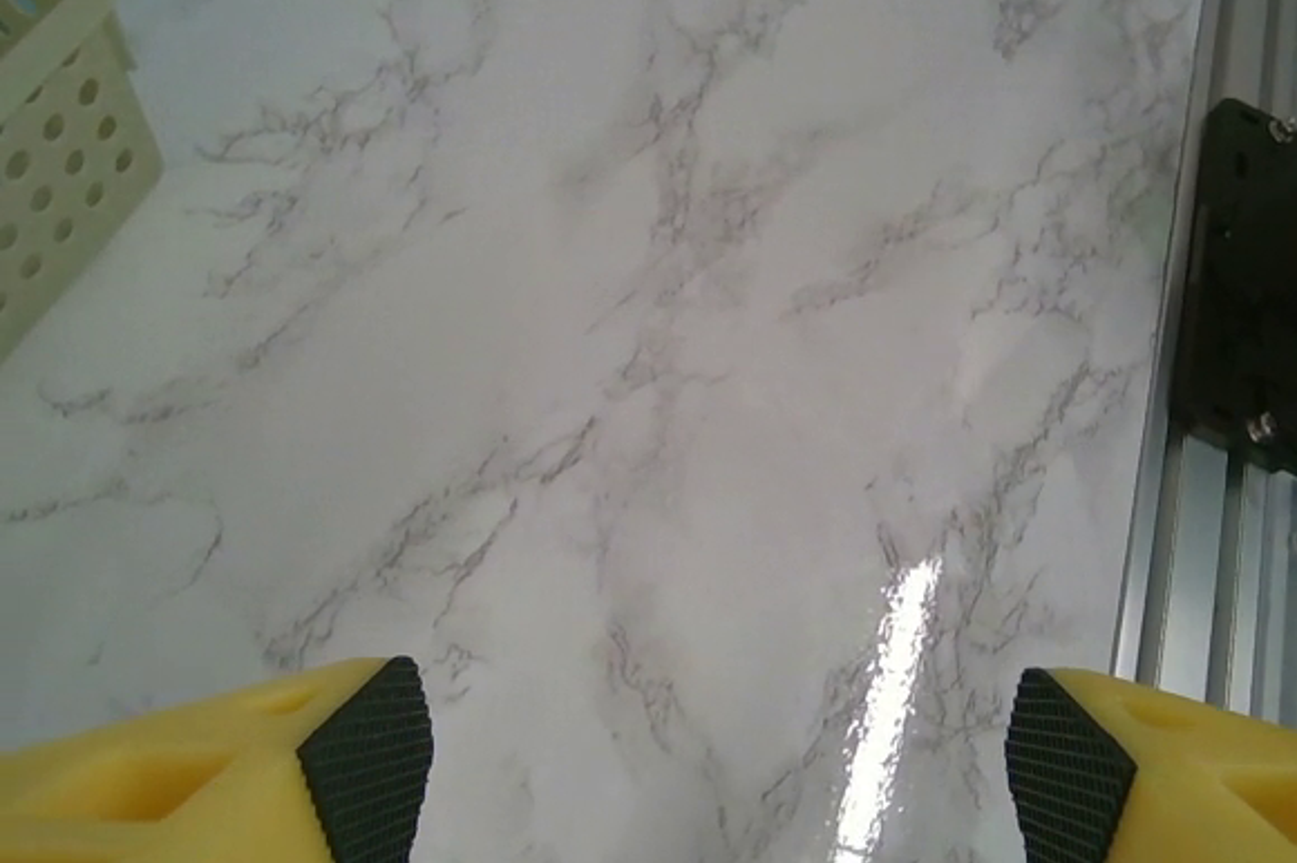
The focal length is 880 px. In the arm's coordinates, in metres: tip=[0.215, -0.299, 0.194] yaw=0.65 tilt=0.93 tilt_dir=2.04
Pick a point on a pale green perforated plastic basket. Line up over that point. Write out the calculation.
Pale green perforated plastic basket: at (77, 141)
Going straight down, the gripper lands at: (577, 774)
Gap right in the picture ≈ -0.158 m
Gap up in the picture ≈ 0.160 m
Picture right, in the arm's axes = (cos(yaw), sin(yaw)) = (cos(0.65), sin(0.65)) = (0.796, 0.605)
Picture up, in the arm's axes = (-sin(yaw), cos(yaw)) = (-0.605, 0.796)
Move = gap right × picture right + gap up × picture up = -0.158 × (0.796, 0.605) + 0.160 × (-0.605, 0.796) = (-0.223, 0.032) m
New position = tip + move = (0.215, -0.299) + (-0.223, 0.032) = (-0.008, -0.267) m
Distance to move = √((-0.223)² + 0.032²) = 0.225 m
Lined up before the move (within 0.02 m)? 0.225 ≥ 0.02, so no
